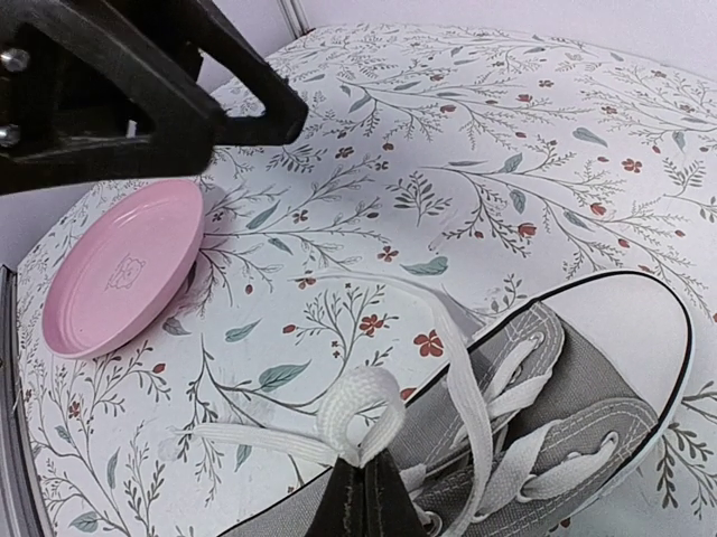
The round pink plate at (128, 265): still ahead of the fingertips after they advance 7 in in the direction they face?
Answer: Yes.
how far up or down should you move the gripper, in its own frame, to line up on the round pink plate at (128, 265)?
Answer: 1.7 in down.
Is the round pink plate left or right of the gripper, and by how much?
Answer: 8.4 in to the left.
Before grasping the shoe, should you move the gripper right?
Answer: Yes.
